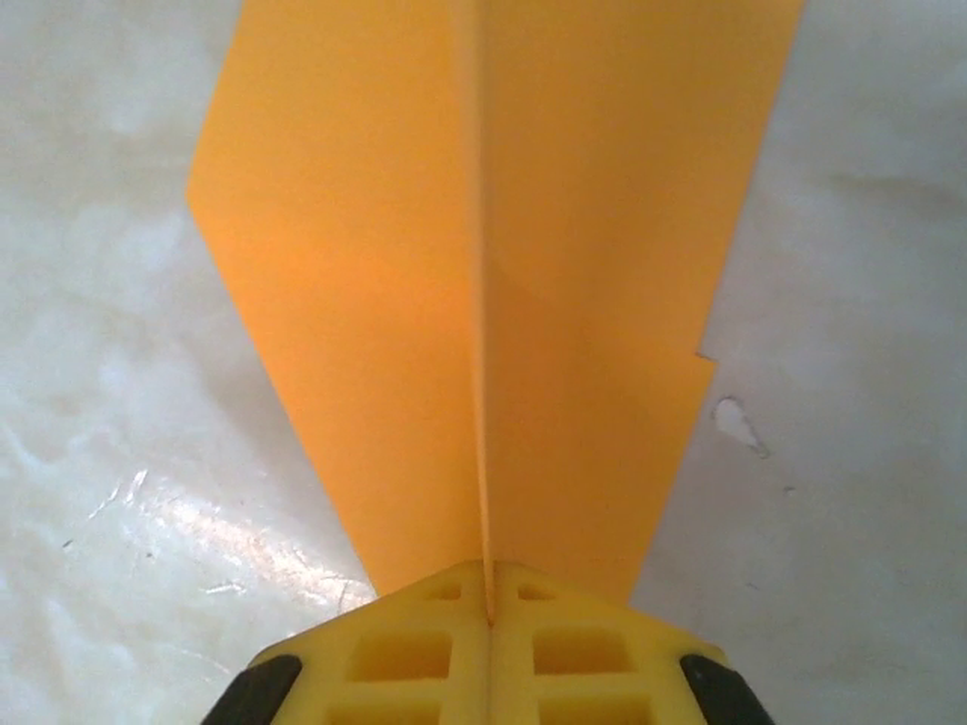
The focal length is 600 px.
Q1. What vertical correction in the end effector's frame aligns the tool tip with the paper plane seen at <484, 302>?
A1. You'd move 0.038 metres up.

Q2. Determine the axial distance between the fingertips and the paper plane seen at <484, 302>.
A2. Estimated 0.028 metres.

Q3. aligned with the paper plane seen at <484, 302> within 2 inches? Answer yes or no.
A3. Yes.

